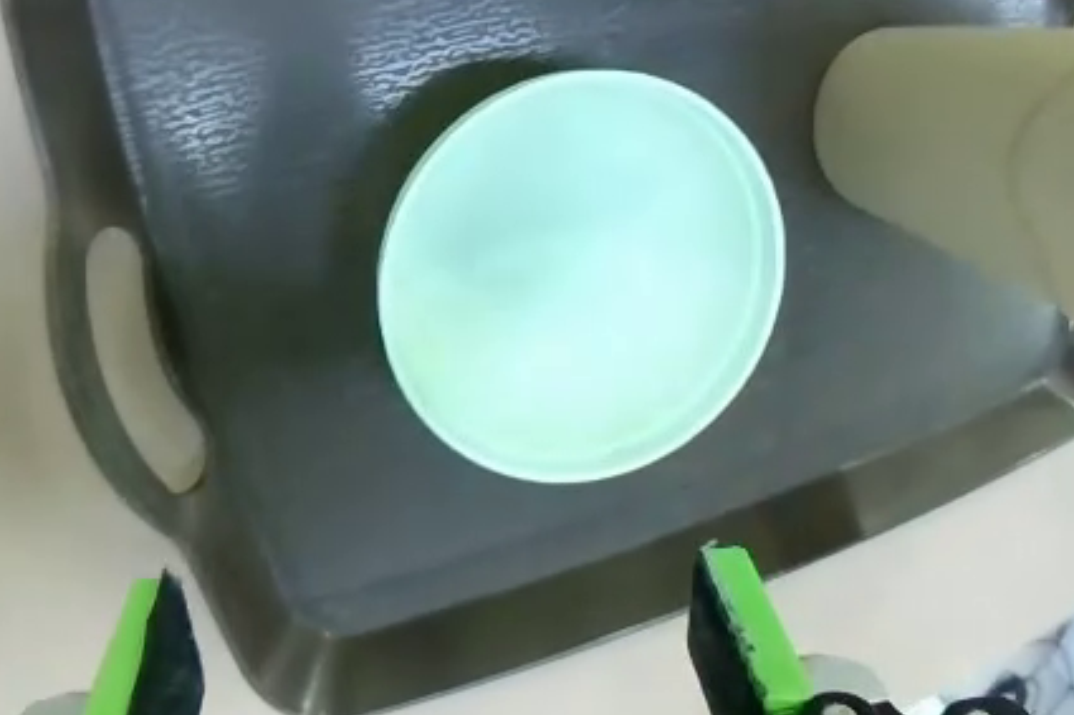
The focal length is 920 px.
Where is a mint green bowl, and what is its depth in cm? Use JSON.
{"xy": [585, 251], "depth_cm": 24.7}
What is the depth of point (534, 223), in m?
0.244
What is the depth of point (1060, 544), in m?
0.420
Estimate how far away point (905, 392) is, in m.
0.347
